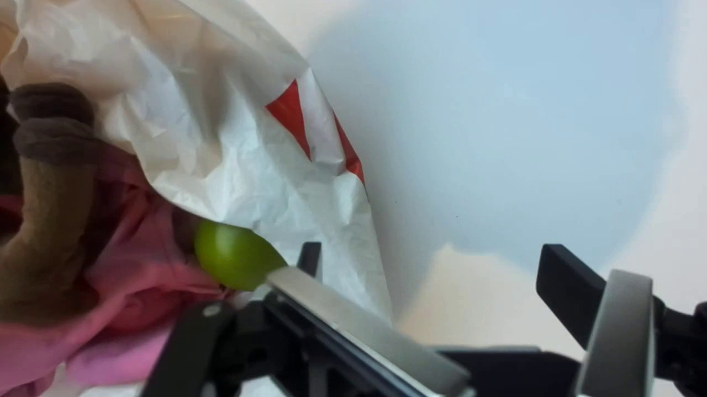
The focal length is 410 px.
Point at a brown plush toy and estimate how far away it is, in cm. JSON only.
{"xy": [47, 295], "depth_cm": 20.1}
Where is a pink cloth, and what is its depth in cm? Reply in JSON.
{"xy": [148, 283], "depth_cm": 22.3}
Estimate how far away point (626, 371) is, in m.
0.076
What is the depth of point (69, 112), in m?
0.188
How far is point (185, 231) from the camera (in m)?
0.232
